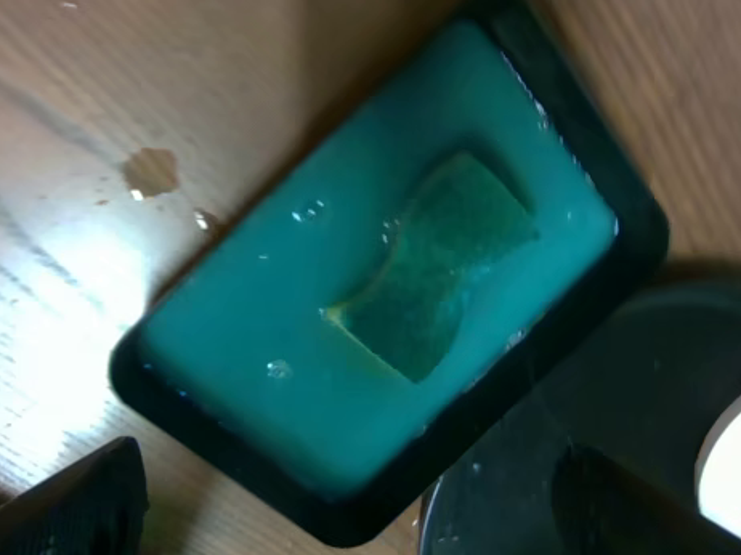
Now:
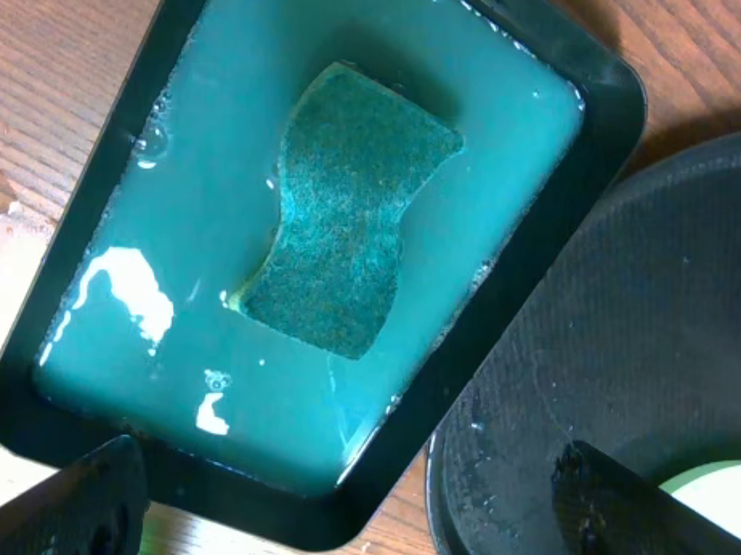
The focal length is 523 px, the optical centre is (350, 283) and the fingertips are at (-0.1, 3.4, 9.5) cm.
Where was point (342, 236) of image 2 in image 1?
[438, 282]
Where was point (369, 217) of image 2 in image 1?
[462, 273]
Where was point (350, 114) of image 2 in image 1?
[471, 193]
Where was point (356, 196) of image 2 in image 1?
[459, 255]
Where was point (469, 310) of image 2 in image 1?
[498, 366]
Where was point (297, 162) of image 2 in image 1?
[420, 219]
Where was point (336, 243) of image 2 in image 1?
[432, 287]
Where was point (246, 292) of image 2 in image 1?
[348, 310]
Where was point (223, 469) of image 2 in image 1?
[263, 455]
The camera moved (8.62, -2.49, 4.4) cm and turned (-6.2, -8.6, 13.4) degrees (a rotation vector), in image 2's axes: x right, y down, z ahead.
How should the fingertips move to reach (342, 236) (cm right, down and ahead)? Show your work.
Match in image 1: (438, 282)
Lens distortion: small
Without the rotation = (438, 282) rotated by (6.2, 8.6, -13.4) degrees = (512, 194)
Disparity in x = 512 - 342 = 170 px
Pixels from centre = 512 - 350 = 162 px
Depth = (focal length × move right - pixels from centre × move ahead) / disparity = (523 × 8.62 - 162 × 4.4) / 170 = (4508.26 - 712.8) / 170 = 3795.46 / 170 = 22.3 cm
Right of the camera = (x - centre x) × depth / focal length = (342 - 350) × 22.3 / 523 = -0.3 cm
Down from the camera = (y - centre y) × depth / focal length = (236 - 283) × 22.3 / 523 = -2.0 cm
From the fingertips = (right, down, depth) - fingertips = (-0.3, -2.0, 22.3) - (-0.1, 3.4, 9.5) = (-0.2, -5.4, 12.8) cm
Between the fingers? no
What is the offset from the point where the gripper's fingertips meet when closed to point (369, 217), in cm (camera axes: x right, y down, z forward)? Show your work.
Match in image 1: (462, 273)
Lens distortion: small
Without the rotation = (462, 273) rotated by (6.2, 8.6, -13.4) degrees = (536, 178)
Disparity in x = 536 - 369 = 167 px
Pixels from centre = 536 - 350 = 186 px
Depth = (focal length × move right - pixels from centre × move ahead) / disparity = (523 × 8.62 - 186 × 4.4) / 167 = (4508.26 - 818.4) / 167 = 3689.86 / 167 = 22.1 cm
Right of the camera = (x - centre x) × depth / focal length = (369 - 350) × 22.1 / 523 = 0.8 cm
Down from the camera = (y - centre y) × depth / focal length = (217 - 283) × 22.1 / 523 = -2.8 cm
From the fingertips = (right, down, depth) - fingertips = (0.8, -2.8, 22.1) - (-0.1, 3.4, 9.5) = (0.9, -6.2, 12.6) cm
Between the fingers? no
